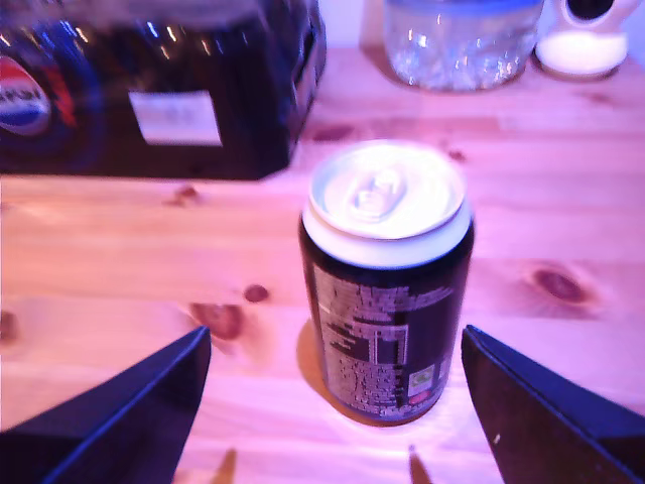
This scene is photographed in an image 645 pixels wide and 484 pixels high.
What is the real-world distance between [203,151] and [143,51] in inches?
3.01

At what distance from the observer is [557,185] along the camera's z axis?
1.090ft

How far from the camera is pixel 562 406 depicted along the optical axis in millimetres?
87

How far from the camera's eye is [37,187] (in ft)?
1.240

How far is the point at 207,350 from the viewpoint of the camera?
0.420 ft

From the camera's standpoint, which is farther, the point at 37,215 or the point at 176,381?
the point at 37,215

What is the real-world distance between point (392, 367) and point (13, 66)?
34.4cm

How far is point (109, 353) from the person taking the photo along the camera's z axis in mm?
249

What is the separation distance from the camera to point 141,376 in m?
0.098

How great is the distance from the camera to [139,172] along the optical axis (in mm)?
370

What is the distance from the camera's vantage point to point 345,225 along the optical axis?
0.142 meters

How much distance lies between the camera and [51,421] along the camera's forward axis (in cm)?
8.0

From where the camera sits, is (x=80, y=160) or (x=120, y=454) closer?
(x=120, y=454)

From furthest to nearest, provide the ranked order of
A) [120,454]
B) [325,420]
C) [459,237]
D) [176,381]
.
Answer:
[325,420], [459,237], [176,381], [120,454]

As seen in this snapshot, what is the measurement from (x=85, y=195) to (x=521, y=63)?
41.2 cm

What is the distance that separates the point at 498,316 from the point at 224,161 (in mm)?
226

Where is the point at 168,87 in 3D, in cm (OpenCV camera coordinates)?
(-11.2, -10.9, 31.9)

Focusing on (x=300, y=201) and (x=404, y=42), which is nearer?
(x=300, y=201)

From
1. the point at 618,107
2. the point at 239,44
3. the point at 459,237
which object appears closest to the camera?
the point at 459,237

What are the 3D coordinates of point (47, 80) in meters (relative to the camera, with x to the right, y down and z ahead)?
(-0.203, -0.119, 0.330)

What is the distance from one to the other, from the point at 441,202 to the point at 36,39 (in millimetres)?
321

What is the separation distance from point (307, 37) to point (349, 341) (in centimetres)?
32.2

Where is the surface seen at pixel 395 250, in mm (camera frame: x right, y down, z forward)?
(20, 2, 141)
